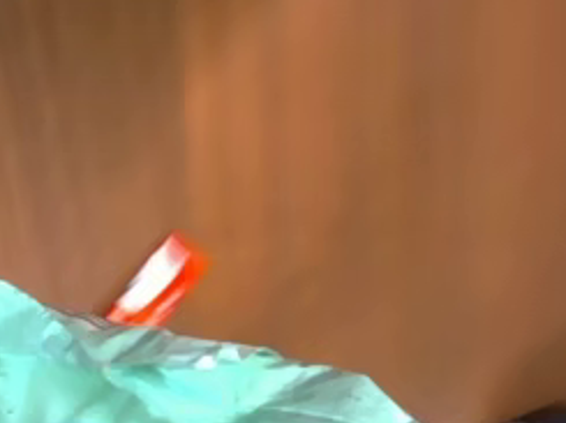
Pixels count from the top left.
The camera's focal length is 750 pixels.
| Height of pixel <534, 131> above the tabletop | 0.0 cm. |
